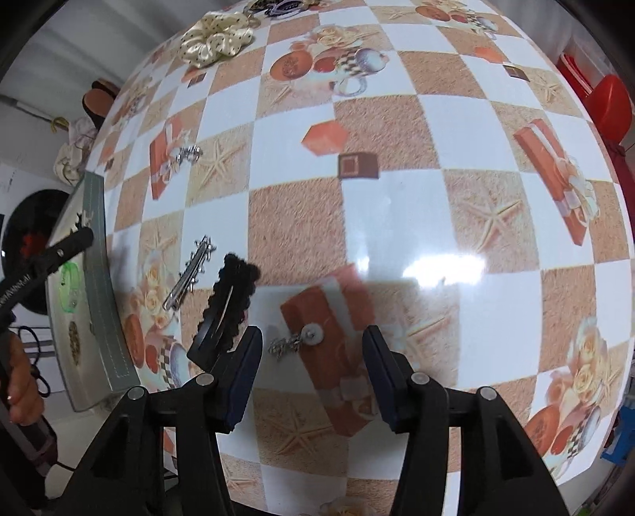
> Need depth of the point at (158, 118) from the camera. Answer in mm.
218 millimetres or so.
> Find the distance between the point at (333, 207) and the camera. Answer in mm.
Its depth is about 144 millimetres.
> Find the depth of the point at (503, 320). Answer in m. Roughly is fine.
I'd say 0.11 metres.
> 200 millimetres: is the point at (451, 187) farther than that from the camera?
nope
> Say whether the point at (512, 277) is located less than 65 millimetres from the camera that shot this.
nope
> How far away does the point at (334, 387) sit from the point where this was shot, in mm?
It's 133 millimetres away.
